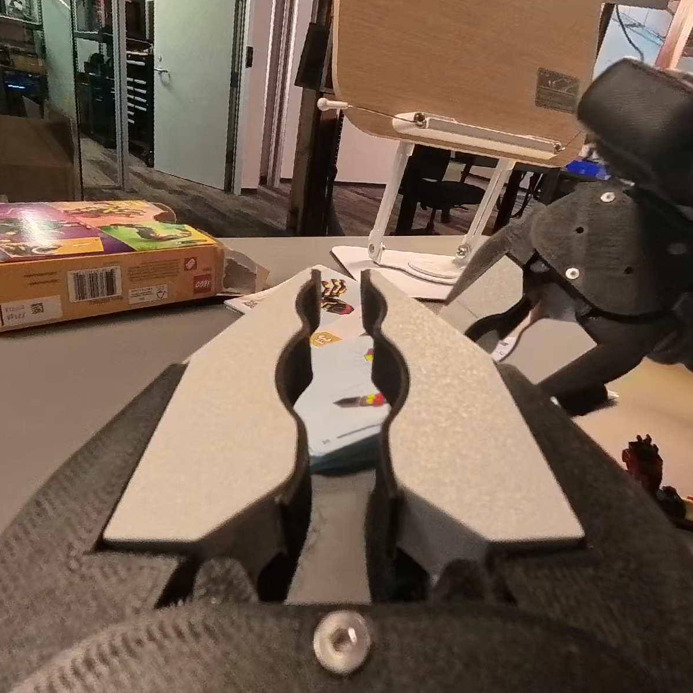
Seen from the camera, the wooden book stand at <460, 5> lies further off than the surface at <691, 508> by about 19 centimetres.
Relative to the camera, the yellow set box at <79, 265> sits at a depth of 30 centimetres.
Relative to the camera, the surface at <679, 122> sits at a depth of 14 centimetres.
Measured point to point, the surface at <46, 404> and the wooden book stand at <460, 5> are 49 centimetres apart.
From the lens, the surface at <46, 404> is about 24 centimetres away.
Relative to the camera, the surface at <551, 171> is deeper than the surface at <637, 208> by 256 centimetres.
